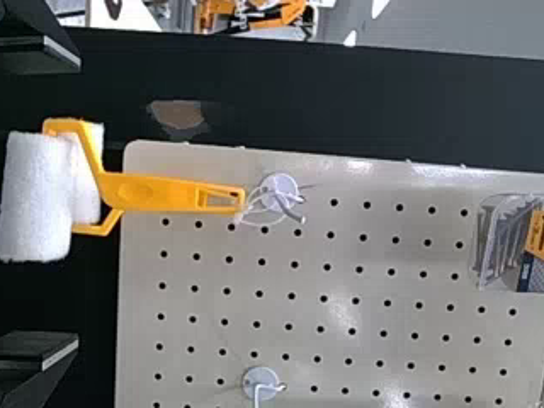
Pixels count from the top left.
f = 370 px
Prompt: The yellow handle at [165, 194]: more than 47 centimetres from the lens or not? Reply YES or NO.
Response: NO.

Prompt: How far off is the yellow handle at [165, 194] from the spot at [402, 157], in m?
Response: Roughly 0.218 metres.

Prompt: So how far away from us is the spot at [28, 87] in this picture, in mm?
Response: Roughly 325 millimetres.

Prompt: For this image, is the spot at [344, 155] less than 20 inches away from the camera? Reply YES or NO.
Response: YES.

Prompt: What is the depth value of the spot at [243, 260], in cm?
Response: Roughly 32.7 centimetres.

